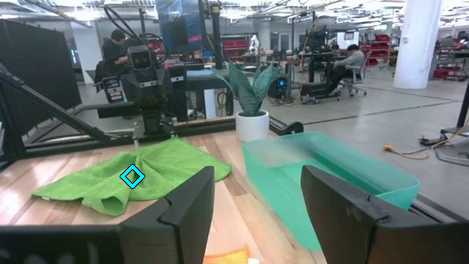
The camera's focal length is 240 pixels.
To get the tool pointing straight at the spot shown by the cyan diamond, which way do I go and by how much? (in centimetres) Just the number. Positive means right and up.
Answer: [-22.0, -19.4]
